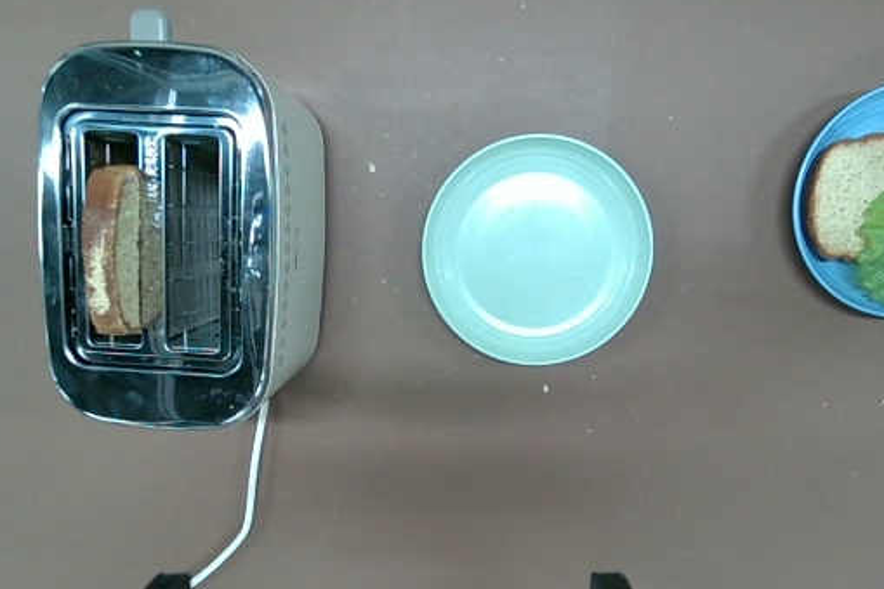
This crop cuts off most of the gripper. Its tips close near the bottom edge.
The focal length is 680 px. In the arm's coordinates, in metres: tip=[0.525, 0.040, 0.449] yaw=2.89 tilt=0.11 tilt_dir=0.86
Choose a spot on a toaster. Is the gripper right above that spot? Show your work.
Toaster: pixel (224, 146)
Where the gripper would land: (449, 310)
Error right in the picture ≈ -0.132 m
Error up in the picture ≈ 0.130 m
Picture right, in the arm's axes = (cos(yaw), sin(yaw)) = (cos(2.89), sin(2.89)) = (-0.969, 0.249)
Picture up, in the arm's axes = (-sin(yaw), cos(yaw)) = (-0.249, -0.969)
Move = error right × picture right + error up × picture up = -0.132 × (-0.969, 0.249) + 0.130 × (-0.249, -0.969) = (0.096, -0.159) m
New position = tip + move = (0.525, 0.040) + (0.096, -0.159) = (0.621, -0.119) m
Distance to move = √(0.096² + (-0.159)²) = 0.186 m
Lined up (within 0.02 m)? 0.186 ≥ 0.02, so no
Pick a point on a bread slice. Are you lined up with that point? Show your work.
Bread slice: pixel (120, 237)
Where the gripper would land: (449, 310)
Error right in the picture ≈ -0.184 m
Error up in the picture ≈ 0.078 m
Picture right, in the arm's axes = (cos(yaw), sin(yaw)) = (cos(2.89), sin(2.89)) = (-0.969, 0.249)
Picture up, in the arm's axes = (-sin(yaw), cos(yaw)) = (-0.249, -0.969)
Move = error right × picture right + error up × picture up = -0.184 × (-0.969, 0.249) + 0.078 × (-0.249, -0.969) = (0.159, -0.121) m
New position = tip + move = (0.525, 0.040) + (0.159, -0.121) = (0.684, -0.081) m
Distance to move = √(0.159² + (-0.121)²) = 0.200 m
Lined up (within 0.02 m)? 0.200 ≥ 0.02, so no
